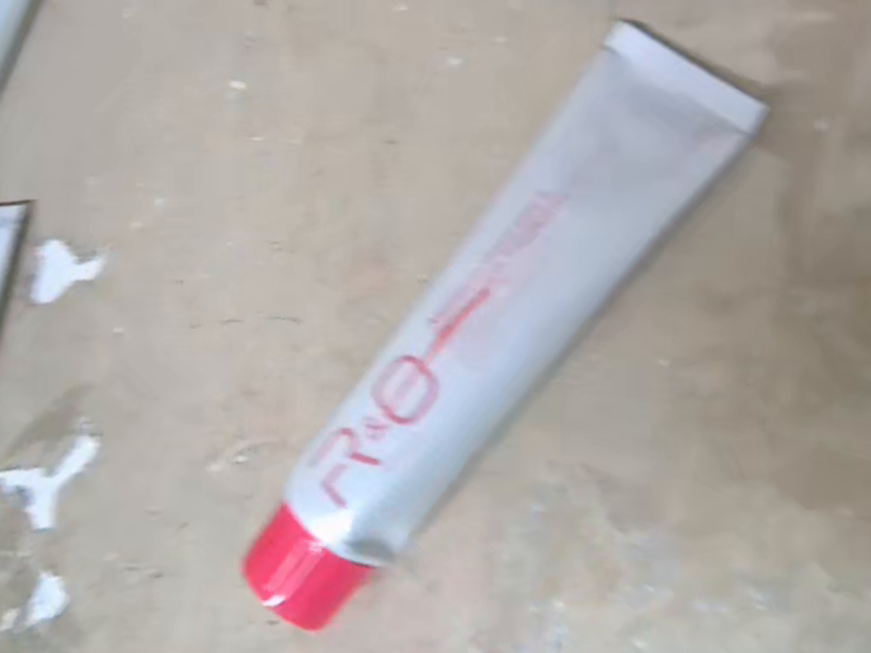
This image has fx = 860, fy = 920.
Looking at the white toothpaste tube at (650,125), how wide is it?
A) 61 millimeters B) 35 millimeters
B
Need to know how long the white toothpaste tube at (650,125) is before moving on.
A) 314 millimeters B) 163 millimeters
B
